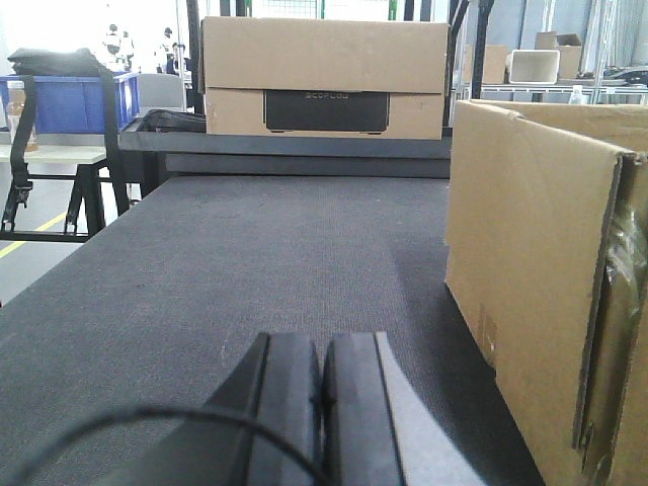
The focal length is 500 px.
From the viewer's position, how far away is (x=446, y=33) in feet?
3.115

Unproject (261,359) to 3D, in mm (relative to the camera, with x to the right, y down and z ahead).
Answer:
(-9, 25, 91)

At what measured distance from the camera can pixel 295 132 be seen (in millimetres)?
971

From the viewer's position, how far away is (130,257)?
599mm

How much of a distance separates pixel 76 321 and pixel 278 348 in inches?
16.55

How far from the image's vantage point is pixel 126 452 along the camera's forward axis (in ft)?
0.985

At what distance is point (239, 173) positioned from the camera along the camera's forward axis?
98.5cm

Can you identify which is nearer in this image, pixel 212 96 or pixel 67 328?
pixel 67 328

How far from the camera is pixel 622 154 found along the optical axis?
0.203 meters

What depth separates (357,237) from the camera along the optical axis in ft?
2.199

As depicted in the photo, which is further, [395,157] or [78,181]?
[78,181]

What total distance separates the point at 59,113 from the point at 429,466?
1.523 meters

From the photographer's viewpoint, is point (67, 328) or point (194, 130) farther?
point (194, 130)

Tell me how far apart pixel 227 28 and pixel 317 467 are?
0.949m

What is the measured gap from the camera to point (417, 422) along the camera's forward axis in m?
0.075

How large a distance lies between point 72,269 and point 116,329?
16.5 centimetres

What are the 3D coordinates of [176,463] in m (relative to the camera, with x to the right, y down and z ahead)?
(-0.017, 0.031, 0.065)

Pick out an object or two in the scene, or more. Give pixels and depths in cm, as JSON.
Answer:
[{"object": "carton", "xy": [541, 282], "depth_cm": 28.1}, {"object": "blue bin", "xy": [66, 100], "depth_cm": 136.9}]
